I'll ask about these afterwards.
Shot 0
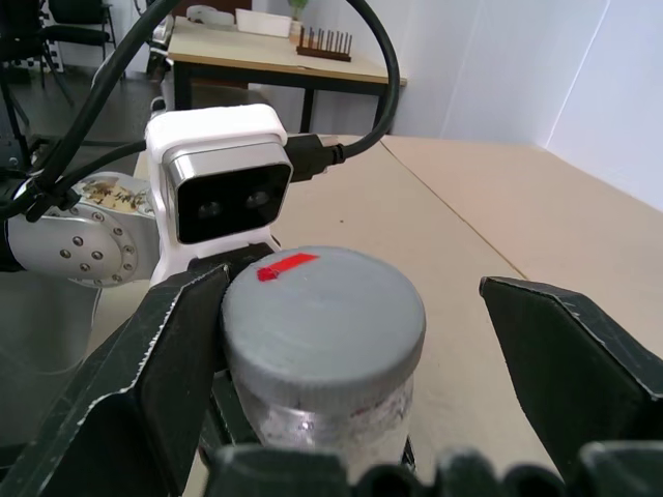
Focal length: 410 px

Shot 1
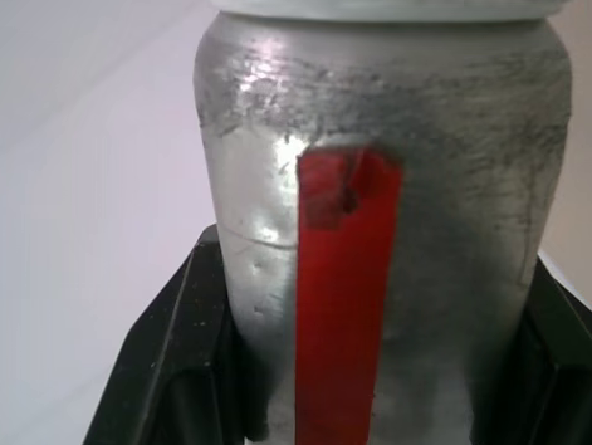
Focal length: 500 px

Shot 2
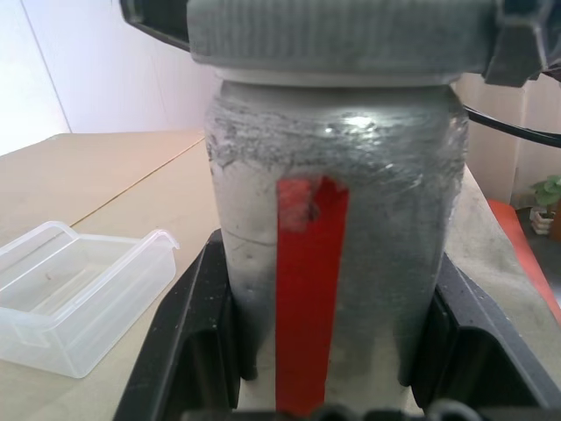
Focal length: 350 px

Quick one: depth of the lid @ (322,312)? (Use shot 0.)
89 millimeters.
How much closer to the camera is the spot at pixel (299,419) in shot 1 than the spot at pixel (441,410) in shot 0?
196 millimeters.
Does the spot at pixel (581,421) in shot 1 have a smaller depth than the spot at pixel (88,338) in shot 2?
Yep.
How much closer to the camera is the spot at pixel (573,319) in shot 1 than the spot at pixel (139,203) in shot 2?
313 millimeters.
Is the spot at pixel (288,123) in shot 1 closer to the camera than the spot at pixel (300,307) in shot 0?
Yep.
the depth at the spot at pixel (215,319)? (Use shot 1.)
64 millimeters.
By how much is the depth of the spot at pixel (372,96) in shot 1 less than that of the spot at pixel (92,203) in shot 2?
338 millimeters.
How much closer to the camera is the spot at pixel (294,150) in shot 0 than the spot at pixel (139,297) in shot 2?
65 millimeters.
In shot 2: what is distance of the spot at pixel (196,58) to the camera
58 millimeters.
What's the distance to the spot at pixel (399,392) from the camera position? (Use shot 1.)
63 millimeters.
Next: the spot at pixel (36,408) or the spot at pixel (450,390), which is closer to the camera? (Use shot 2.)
The spot at pixel (450,390).
